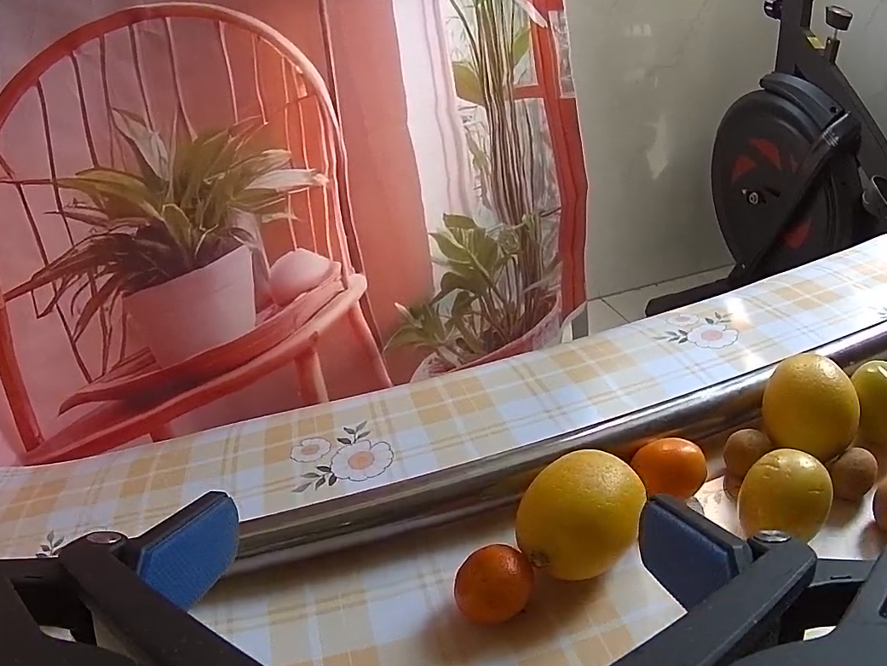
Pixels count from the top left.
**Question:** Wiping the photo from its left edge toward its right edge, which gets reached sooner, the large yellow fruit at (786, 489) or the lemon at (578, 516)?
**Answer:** The lemon

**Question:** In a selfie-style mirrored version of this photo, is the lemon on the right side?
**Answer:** No

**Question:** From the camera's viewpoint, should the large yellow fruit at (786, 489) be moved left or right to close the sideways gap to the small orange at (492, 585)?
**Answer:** Left

